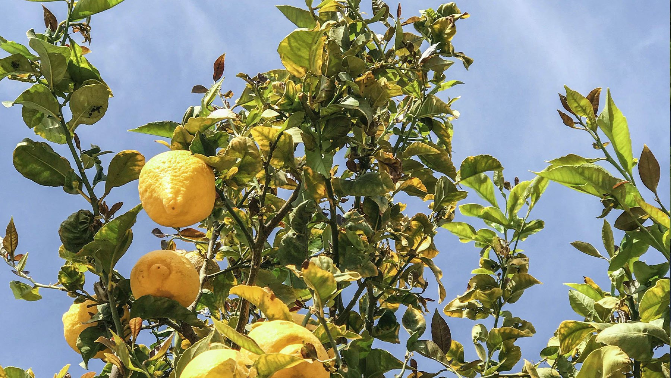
What's the distance to the yellow leaf located at (264, 301) from the camera position? Measure in m.
Answer:
0.852 m.
I'd like the distance from the camera to the green leaf located at (617, 132). Measure in m.
Answer:
0.919 m.
Give me the direct distance from the dark green leaf located at (162, 310) to the yellow leaf located at (264, 301). Measure in m.
Answer:
0.149 m.
distance camera the dark green leaf located at (162, 310)
Measure in m.
Answer:
0.948 m.
How far is the brown dried leaf located at (649, 169) from where the picture was taken? Measure in m.
Answer:
0.876 m.
Estimate how far from the lens the ripe yellow lemon located at (176, 189) is. Measure in m.
Answer:
0.902 m.
How far do you reckon the ripe yellow lemon located at (176, 189) is from the green leaf located at (617, 132)? Measure in m.
Answer:
0.443 m.
